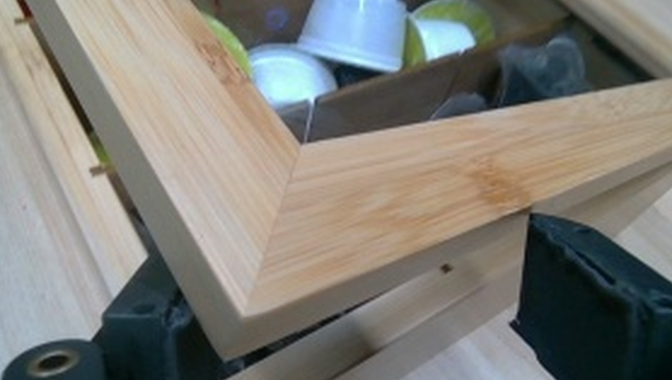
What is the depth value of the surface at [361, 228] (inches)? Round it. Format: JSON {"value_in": 3}
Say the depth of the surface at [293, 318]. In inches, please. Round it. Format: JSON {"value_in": 3}
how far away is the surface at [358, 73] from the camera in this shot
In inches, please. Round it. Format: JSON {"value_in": 9}
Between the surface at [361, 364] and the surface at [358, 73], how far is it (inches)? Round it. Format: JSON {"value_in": 5}
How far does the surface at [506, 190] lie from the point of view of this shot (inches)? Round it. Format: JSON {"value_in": 4}
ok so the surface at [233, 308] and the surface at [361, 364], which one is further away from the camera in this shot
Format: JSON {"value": "surface at [361, 364]"}
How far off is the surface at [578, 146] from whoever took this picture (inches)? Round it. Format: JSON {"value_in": 5}
